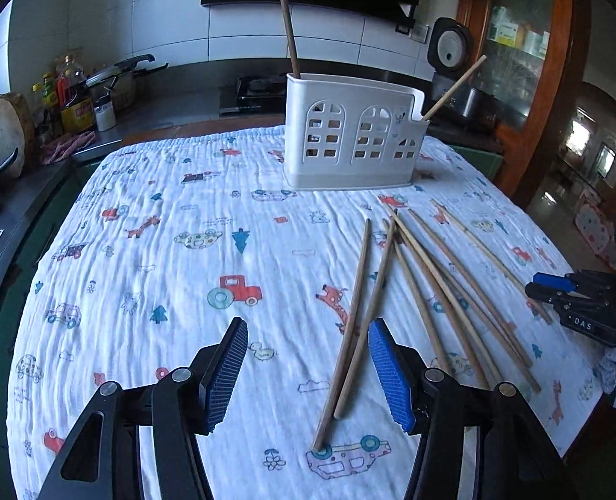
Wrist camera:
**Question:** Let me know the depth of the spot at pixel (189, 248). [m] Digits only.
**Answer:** 0.243

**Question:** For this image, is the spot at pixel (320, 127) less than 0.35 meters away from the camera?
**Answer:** yep

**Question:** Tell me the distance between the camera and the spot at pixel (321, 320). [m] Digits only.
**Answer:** 0.203

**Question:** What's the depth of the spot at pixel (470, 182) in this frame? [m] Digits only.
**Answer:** 0.433

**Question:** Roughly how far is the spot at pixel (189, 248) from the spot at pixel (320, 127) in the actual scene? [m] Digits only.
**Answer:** 0.193

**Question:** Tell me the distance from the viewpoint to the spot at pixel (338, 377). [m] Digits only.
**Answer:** 0.167

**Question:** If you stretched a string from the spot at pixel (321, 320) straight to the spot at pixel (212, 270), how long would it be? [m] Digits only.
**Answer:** 0.106

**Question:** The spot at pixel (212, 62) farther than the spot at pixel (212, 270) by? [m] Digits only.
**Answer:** 0.577

